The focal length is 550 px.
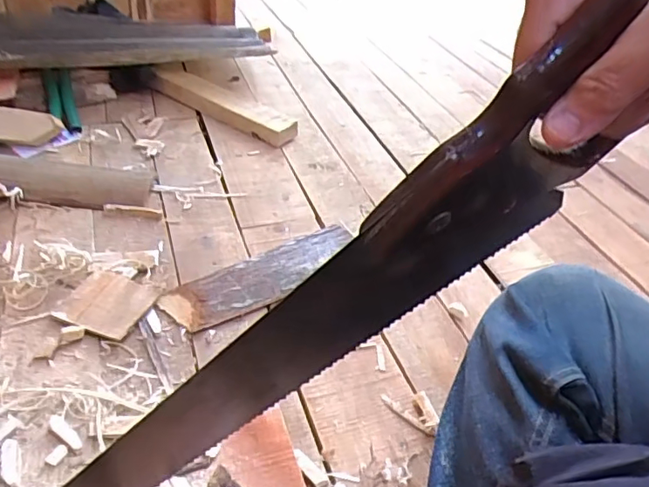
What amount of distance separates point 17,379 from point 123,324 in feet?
0.345

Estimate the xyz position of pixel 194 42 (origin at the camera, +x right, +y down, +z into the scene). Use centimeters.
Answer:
(-26.2, -40.7, 111.5)

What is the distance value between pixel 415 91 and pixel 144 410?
2.900ft

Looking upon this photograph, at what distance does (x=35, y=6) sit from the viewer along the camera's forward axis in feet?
4.012

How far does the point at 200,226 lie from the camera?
73.2 cm

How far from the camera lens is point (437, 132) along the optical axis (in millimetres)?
1019

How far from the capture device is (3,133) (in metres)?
0.853

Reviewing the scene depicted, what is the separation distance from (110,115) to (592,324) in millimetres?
915

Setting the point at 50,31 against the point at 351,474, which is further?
the point at 50,31

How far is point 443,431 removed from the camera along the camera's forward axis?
40.9cm

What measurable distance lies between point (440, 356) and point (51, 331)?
0.408 m

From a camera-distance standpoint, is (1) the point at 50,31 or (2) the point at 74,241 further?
(1) the point at 50,31

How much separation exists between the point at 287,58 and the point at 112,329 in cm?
87.8

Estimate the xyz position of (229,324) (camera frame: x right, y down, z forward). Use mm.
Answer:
(-102, 87, 596)

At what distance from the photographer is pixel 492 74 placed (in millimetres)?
1315

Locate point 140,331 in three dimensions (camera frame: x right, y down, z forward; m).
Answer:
(-0.193, 0.092, 0.577)

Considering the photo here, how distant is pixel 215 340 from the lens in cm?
57.8

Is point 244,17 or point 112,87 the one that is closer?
point 112,87

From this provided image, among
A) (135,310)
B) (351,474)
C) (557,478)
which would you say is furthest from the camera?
(135,310)

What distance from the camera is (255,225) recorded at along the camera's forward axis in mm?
744

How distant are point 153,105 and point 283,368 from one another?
832mm

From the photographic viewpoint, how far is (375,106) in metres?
1.095

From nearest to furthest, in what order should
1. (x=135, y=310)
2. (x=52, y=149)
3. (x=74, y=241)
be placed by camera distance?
(x=135, y=310) < (x=74, y=241) < (x=52, y=149)
